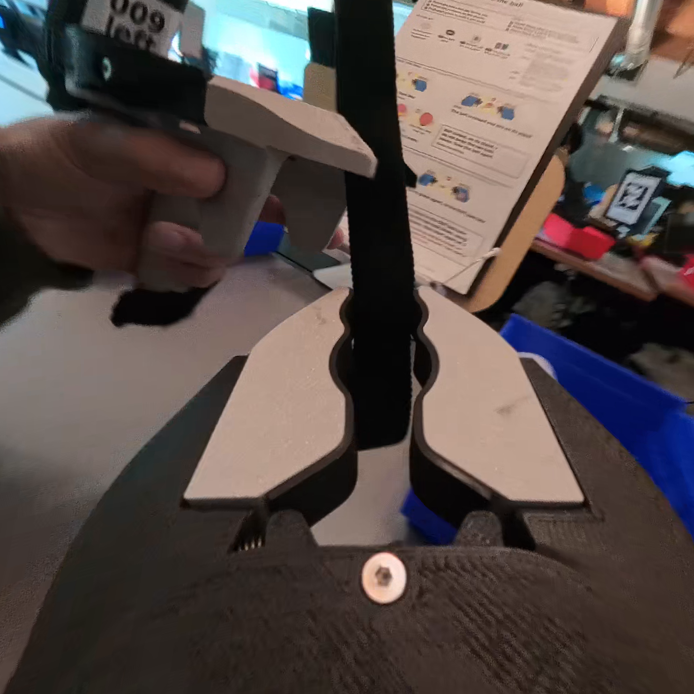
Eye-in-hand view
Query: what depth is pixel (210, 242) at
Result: 145 millimetres
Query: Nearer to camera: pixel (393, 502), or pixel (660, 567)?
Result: Pixel (660, 567)
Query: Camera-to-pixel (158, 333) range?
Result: 410 millimetres
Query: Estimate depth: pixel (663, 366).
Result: 2799 millimetres
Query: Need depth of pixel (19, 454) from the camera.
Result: 277 millimetres
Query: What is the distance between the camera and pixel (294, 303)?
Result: 541 millimetres
